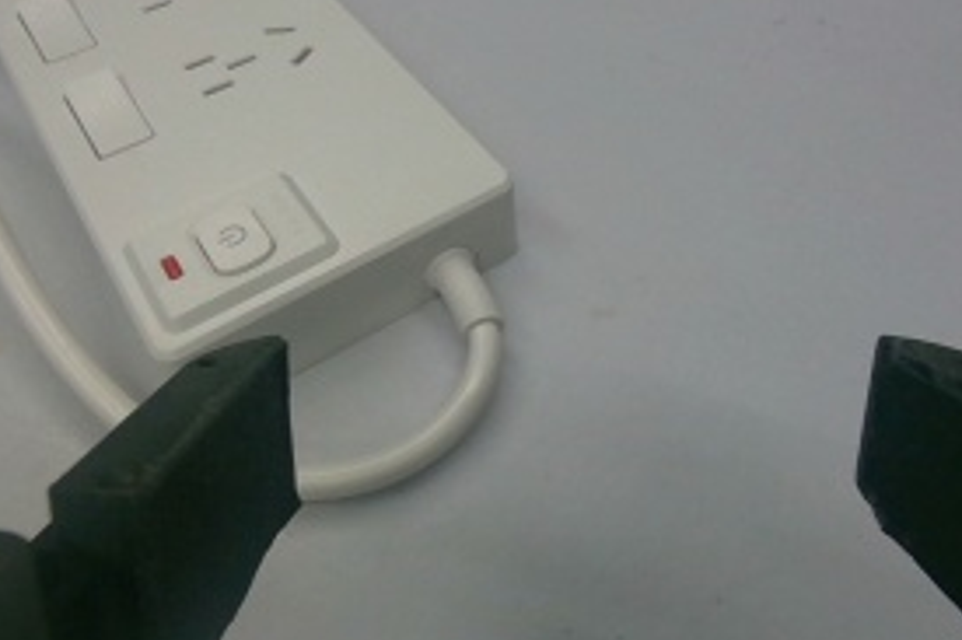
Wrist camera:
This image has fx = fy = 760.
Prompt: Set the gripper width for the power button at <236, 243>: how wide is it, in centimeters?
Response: around 1.1 cm

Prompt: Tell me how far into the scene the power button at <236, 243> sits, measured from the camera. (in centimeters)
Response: around 15.8 cm

